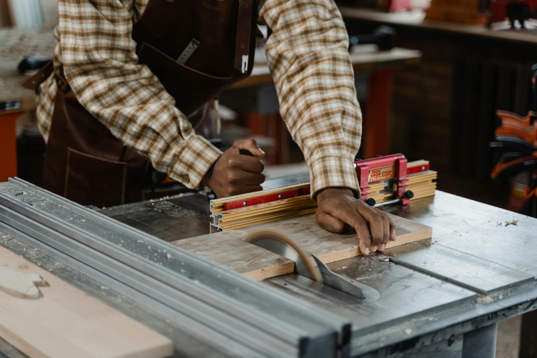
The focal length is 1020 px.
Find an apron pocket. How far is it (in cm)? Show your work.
Position in the image: (182, 80)
Edges: (138, 53), (214, 97)
Apparent size = sqrt((214 - 138)**2 + (97 - 53)**2) = 88 px
Physical size ~ 18.6 cm
Distance = focal length * physical size / apparent size = 1020 * 18.6 / 88 = 215.6 cm
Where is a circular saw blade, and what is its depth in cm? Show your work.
Position in the image: (285, 251)
Edges: (255, 232), (321, 280)
Apparent size = sqrt((321 - 255)**2 + (280 - 232)**2) = 82 px
Physical size ~ 12.6 cm
Distance = focal length * physical size / apparent size = 1020 * 12.6 / 82 = 156.7 cm
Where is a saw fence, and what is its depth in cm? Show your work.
Position in the image: (304, 202)
Edges: (212, 216), (436, 176)
Apparent size = sqrt((436 - 212)**2 + (216 - 176)**2) = 228 px
Physical size ~ 40.8 cm
Distance = focal length * physical size / apparent size = 1020 * 40.8 / 228 = 182.5 cm
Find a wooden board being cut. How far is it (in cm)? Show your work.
Position in the image: (329, 239)
Edges: (226, 233), (431, 236)
Apparent size = sqrt((431 - 226)**2 + (236 - 233)**2) = 205 px
Physical size ~ 34.2 cm
Distance = focal length * physical size / apparent size = 1020 * 34.2 / 205 = 170.2 cm
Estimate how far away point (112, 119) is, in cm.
194.7
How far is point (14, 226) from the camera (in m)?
1.705
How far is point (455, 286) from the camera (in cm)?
152.9
